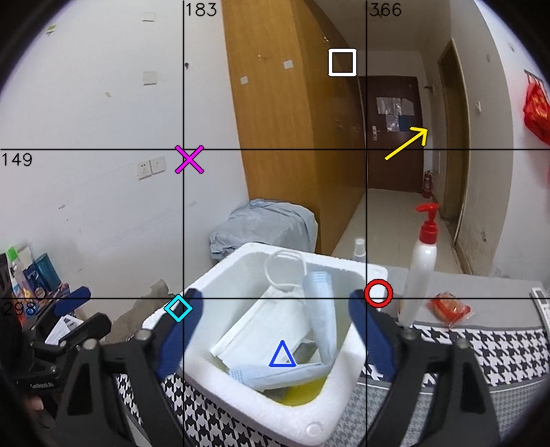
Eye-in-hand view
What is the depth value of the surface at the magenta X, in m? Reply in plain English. The surface at the magenta X sits 1.144m from the camera.
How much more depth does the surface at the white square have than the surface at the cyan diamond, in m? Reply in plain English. With the surface at the cyan diamond set to zero depth, the surface at the white square sits at 1.734m.
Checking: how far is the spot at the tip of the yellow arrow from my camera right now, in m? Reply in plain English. From the viewpoint of this photo, the spot at the tip of the yellow arrow is 2.482m away.
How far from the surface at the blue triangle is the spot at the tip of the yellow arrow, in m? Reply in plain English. A string stretched from the spot at the tip of the yellow arrow to the surface at the blue triangle would measure 3.811m.
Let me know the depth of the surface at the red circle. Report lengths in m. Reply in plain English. Relative to the camera, the surface at the red circle sits at a depth of 0.161m.
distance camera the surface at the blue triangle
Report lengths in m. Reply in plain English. The depth at the surface at the blue triangle is 0.182m.
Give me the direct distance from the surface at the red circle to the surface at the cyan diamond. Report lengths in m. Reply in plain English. Between the surface at the red circle and the surface at the cyan diamond, the distance is 0.154m.
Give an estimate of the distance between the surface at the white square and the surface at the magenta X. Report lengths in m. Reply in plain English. A straight line from the surface at the white square to the surface at the magenta X would be 2.208m long.
